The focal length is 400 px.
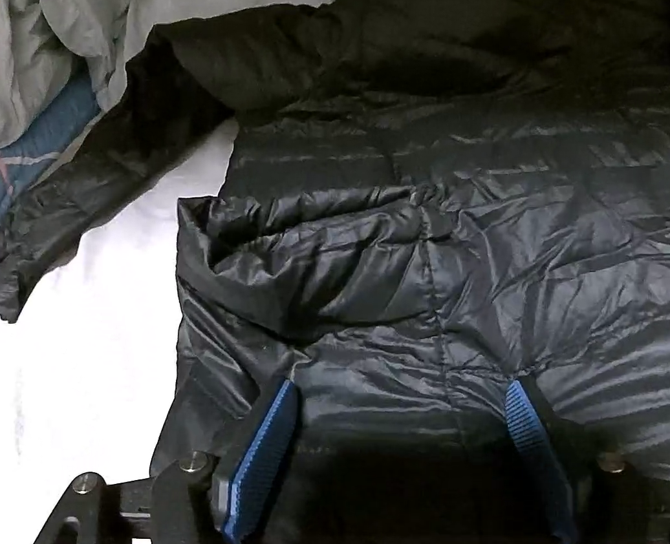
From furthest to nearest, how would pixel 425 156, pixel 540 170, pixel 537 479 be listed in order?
pixel 425 156
pixel 540 170
pixel 537 479

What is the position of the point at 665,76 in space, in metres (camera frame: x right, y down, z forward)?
(0.311, -0.199, 0.251)

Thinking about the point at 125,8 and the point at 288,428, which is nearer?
the point at 288,428

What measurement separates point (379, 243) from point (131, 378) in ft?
0.39

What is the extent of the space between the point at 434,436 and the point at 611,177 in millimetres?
151

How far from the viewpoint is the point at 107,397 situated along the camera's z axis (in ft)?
0.48

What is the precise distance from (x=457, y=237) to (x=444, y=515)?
99mm

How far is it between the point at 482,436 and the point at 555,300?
0.174 ft

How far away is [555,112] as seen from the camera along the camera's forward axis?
0.22 metres

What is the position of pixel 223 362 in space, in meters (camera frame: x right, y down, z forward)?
(-0.038, 0.030, 0.129)

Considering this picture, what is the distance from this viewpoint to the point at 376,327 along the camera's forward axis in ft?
0.42

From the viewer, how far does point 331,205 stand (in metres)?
0.16

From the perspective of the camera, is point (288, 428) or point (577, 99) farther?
point (577, 99)

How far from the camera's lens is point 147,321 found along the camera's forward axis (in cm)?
17.1

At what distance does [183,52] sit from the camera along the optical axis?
0.23 metres

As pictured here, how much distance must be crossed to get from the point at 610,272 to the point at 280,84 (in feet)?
0.74

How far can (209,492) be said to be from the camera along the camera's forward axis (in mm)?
70

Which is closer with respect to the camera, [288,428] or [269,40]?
[288,428]

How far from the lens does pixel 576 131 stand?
7.61 inches

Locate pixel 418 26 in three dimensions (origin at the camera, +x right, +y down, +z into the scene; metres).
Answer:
(0.051, -0.171, 0.234)

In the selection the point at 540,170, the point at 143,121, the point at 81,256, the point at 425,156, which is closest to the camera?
the point at 540,170

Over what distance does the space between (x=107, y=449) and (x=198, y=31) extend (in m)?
0.26

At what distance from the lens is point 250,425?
9.0 cm
